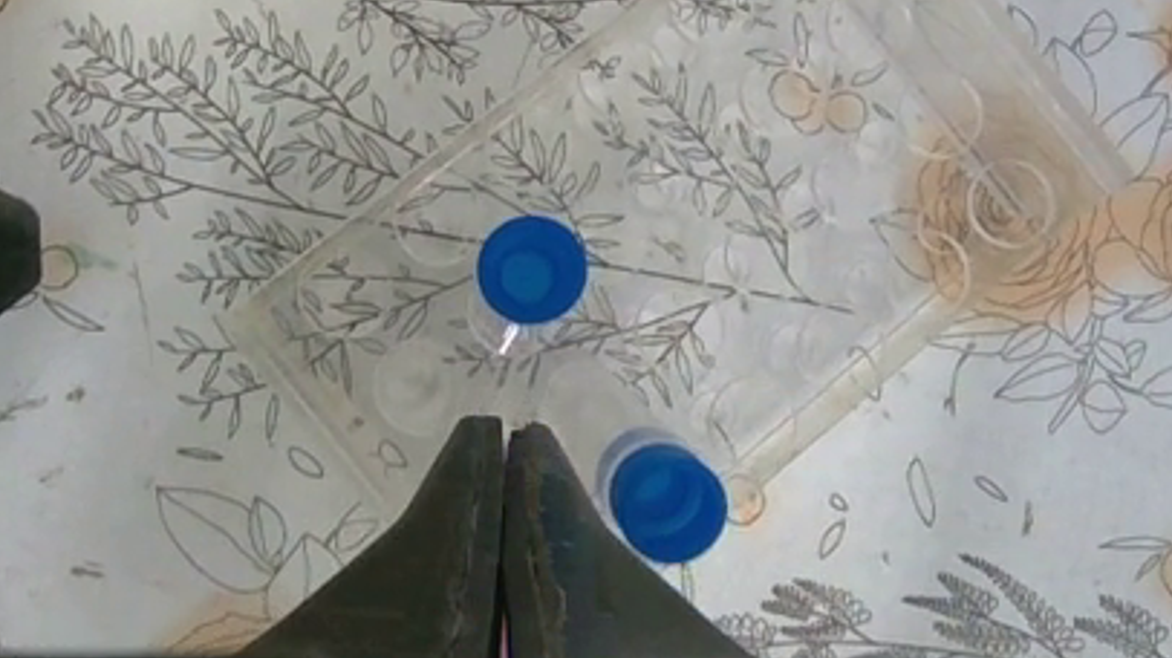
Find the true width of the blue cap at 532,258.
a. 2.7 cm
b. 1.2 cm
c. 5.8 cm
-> b.
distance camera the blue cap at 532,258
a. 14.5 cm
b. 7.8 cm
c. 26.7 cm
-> a.
